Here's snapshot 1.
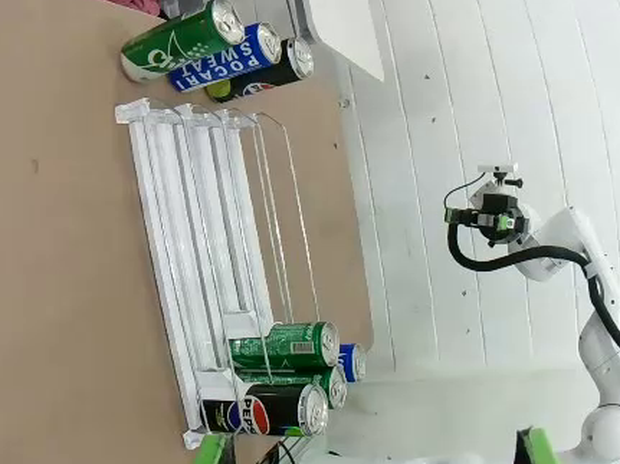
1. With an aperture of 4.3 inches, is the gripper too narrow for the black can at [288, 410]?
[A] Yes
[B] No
[B] No
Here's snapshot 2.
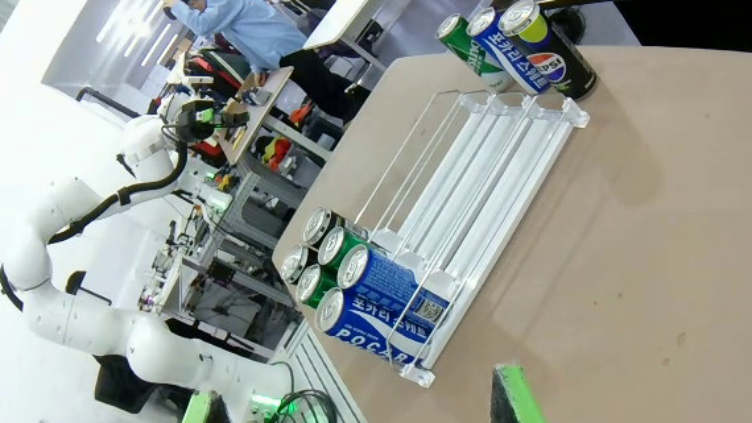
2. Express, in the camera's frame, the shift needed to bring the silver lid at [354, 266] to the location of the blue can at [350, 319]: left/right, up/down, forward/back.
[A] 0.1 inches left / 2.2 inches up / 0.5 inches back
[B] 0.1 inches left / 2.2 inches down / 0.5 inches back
[B] 0.1 inches left / 2.2 inches down / 0.5 inches back
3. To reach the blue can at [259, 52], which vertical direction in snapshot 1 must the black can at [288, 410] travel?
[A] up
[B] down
[A] up
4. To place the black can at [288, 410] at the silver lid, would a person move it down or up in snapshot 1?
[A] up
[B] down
[A] up
